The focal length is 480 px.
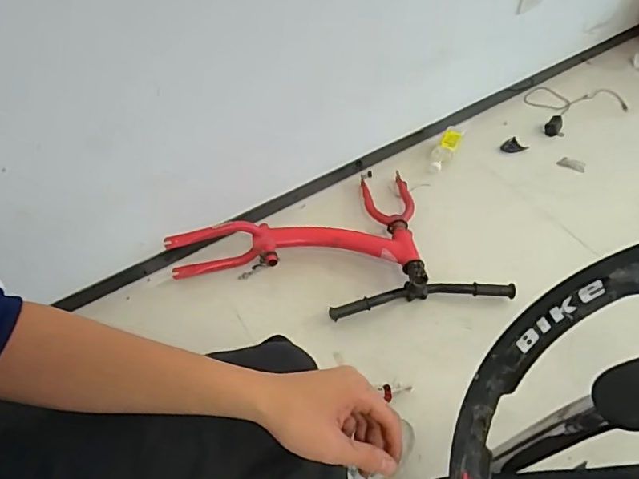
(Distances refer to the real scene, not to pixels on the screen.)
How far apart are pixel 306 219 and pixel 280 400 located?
921 mm

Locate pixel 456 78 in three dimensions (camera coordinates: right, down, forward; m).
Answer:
(0.370, -0.438, 1.332)

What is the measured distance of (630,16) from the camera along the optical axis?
1.701 m

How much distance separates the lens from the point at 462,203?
1316mm

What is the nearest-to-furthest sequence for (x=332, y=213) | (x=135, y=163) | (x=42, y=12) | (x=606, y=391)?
(x=606, y=391), (x=42, y=12), (x=135, y=163), (x=332, y=213)

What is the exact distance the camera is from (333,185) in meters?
1.331

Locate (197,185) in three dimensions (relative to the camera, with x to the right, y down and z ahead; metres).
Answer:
(-0.262, -0.116, 1.028)

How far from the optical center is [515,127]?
1476 mm

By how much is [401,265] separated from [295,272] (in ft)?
0.828

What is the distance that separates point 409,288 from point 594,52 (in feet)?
3.988

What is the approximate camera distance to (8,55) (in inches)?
34.41

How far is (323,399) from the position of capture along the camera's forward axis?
1.257 ft

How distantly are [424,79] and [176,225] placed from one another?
731 mm

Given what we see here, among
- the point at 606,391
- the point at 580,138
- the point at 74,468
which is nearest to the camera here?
the point at 606,391

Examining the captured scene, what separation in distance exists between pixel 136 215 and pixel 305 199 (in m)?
0.456

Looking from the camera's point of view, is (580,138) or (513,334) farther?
(580,138)

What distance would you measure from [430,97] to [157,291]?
0.873m

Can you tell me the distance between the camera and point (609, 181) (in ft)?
4.434

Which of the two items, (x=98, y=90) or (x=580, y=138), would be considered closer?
(x=98, y=90)

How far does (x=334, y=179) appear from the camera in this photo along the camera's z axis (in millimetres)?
1325

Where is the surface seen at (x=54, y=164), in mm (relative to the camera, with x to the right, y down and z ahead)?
(-562, -159, 999)

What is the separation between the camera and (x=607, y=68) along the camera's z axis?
5.462 ft

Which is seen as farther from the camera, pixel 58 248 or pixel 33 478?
pixel 58 248
